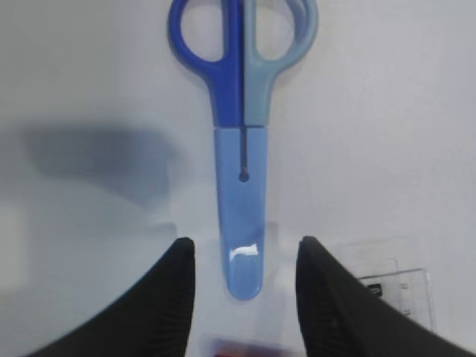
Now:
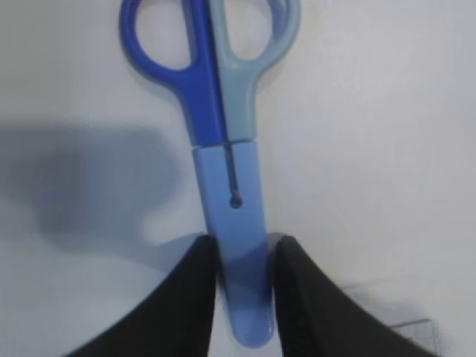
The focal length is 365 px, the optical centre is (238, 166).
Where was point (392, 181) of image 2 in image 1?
[391, 160]
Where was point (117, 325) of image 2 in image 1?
on the gripper
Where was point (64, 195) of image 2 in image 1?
[122, 171]
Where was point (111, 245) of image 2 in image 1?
[159, 212]
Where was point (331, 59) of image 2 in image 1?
[339, 58]
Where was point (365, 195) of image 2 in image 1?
[368, 172]
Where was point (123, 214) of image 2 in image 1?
[169, 187]
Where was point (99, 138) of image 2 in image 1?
[150, 125]
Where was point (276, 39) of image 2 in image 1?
[293, 43]
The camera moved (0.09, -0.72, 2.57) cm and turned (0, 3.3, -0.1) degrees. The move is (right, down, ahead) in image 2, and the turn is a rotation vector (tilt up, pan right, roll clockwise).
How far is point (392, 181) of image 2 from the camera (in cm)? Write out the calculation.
Match in image 1: (391, 160)
Lens distortion: small
Corrected for the turn = (391, 160) rotated by (0, -3.3, 0.1) degrees = (367, 160)
Shift in x = 367 - 392 = -25 px
Pixels from centre = 367 - 238 = 129 px
Depth = (focal length * move right - pixels from centre * move ahead) / shift = (365 * 0.09 - 129 * 2.57) / (-25) = (32.85 - 331.53) / (-25) = -298.68 / (-25) = 11.9 cm
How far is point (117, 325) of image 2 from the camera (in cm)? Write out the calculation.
Match in image 1: it moves with the camera, so can't triangulate
Depth ≈ 7.2 cm
